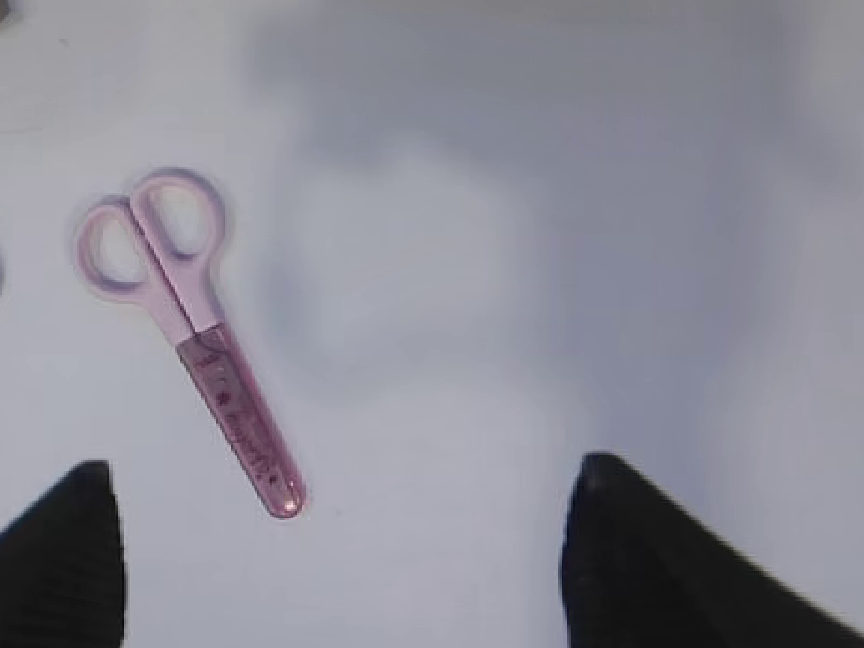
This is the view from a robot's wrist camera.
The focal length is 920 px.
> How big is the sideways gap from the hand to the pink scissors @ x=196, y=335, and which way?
4.5 centimeters to the left.
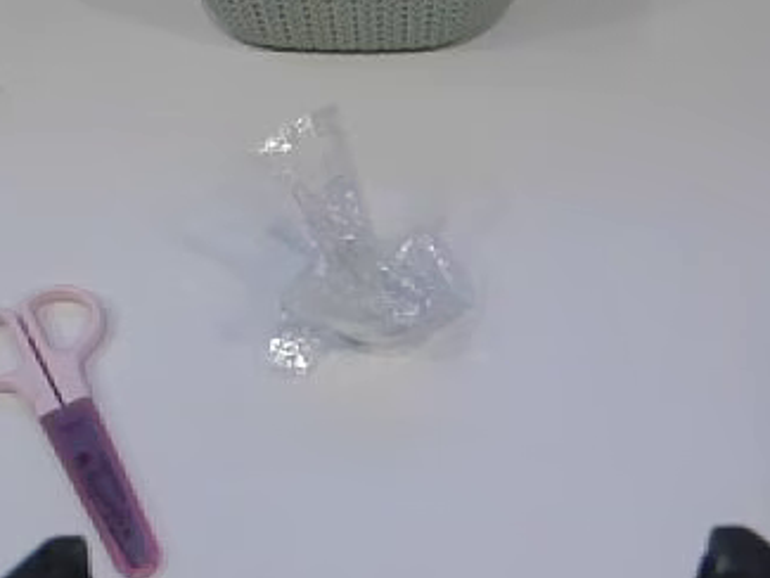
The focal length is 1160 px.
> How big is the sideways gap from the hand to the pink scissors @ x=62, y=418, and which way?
10.5 centimeters to the left.
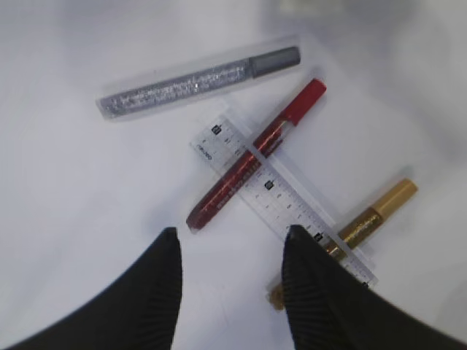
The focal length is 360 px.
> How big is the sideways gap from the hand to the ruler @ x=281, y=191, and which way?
3.6 centimeters to the right.
